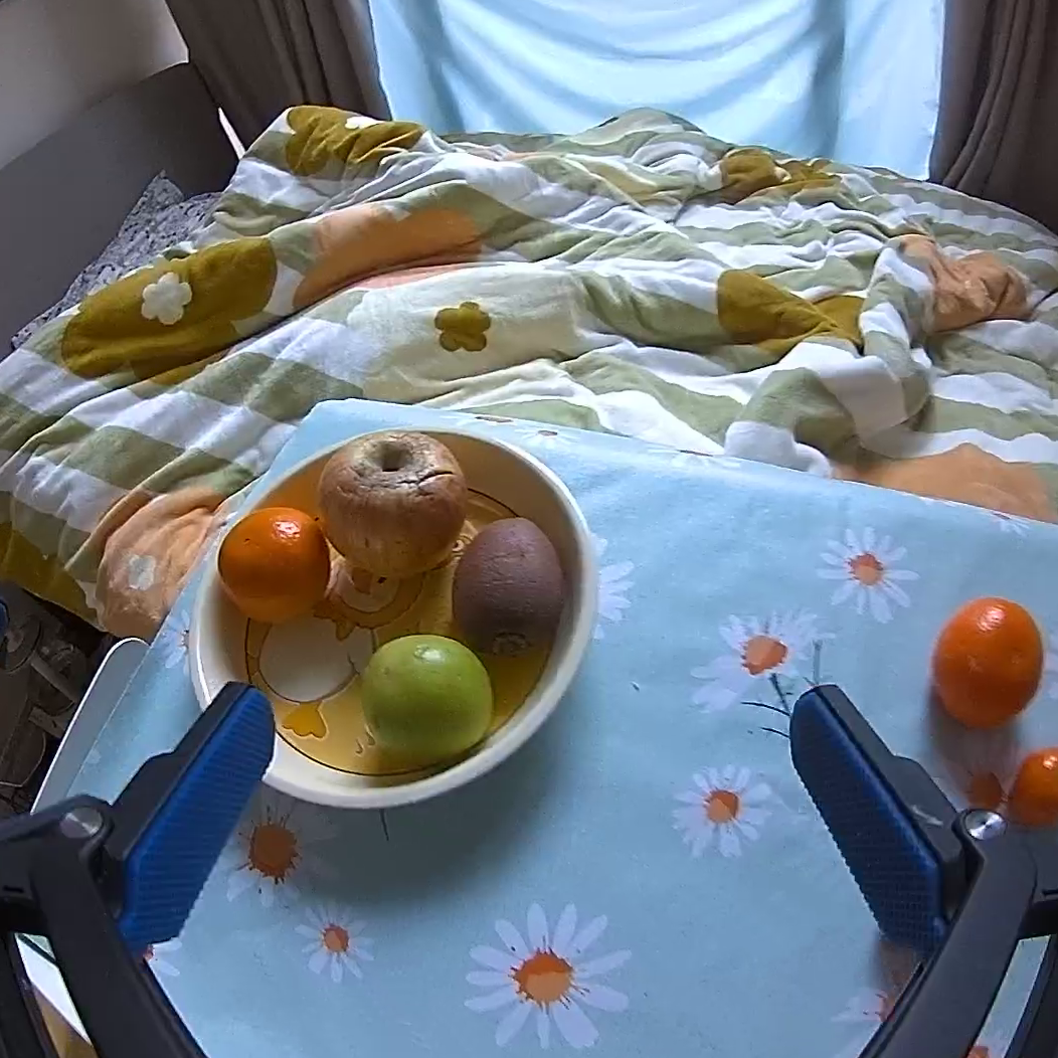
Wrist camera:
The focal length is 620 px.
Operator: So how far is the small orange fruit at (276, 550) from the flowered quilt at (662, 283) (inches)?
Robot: 22.5
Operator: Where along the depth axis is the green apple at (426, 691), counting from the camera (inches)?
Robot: 8.7
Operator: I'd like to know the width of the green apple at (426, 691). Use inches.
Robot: 2.0
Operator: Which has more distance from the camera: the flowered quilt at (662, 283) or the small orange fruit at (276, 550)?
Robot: flowered quilt
